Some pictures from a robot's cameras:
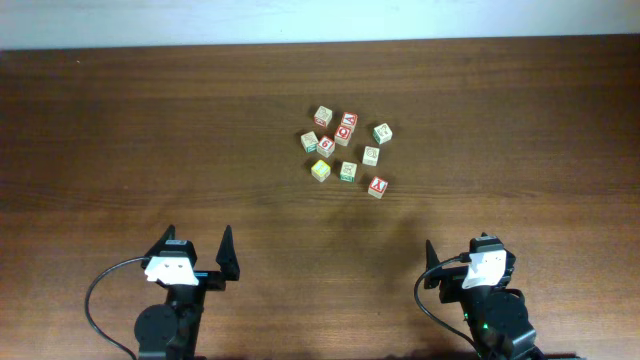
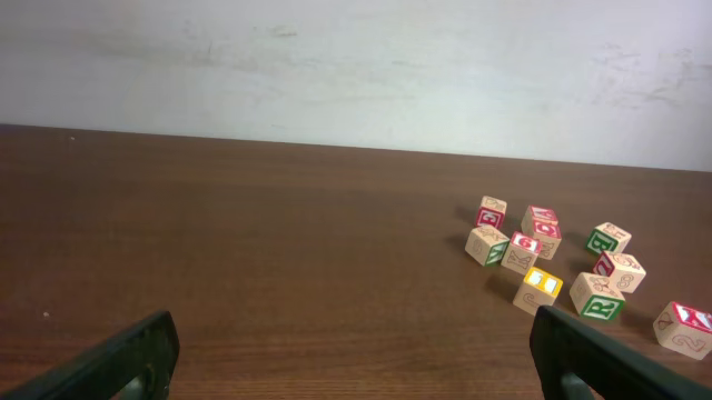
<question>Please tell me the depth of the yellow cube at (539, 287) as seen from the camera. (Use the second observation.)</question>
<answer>32.9 cm</answer>
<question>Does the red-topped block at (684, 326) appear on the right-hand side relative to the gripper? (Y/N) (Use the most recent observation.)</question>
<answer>Y</answer>
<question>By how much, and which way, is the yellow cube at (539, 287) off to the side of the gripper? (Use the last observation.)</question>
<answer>right by 16.8 cm</answer>
